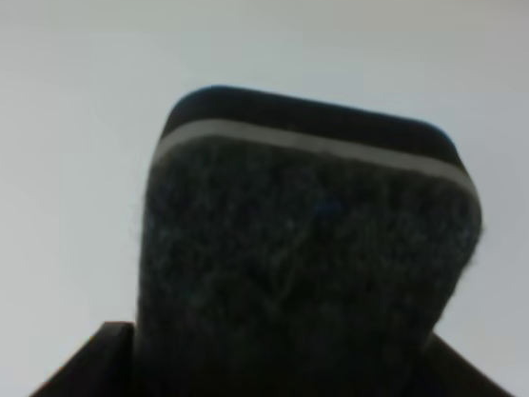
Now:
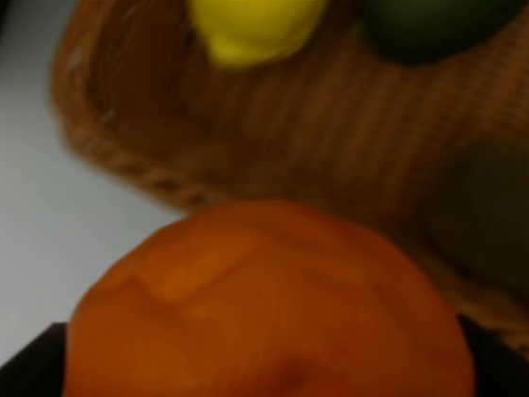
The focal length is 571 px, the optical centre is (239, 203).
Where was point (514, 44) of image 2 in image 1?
out of view
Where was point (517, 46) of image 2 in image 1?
out of view
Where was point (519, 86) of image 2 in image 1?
out of view
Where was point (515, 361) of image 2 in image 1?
on the gripper
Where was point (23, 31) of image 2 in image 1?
out of view
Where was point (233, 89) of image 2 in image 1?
out of view
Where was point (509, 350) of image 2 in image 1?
on the gripper
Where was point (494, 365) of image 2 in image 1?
on the gripper
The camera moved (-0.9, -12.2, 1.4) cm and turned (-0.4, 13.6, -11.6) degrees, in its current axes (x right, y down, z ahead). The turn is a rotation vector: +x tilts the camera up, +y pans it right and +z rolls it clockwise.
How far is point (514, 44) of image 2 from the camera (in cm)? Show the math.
In image 1: out of view, so can't triangulate
Estimated depth ≈ 29.4 cm
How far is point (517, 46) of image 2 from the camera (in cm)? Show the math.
In image 1: out of view, so can't triangulate
Estimated depth ≈ 29.4 cm
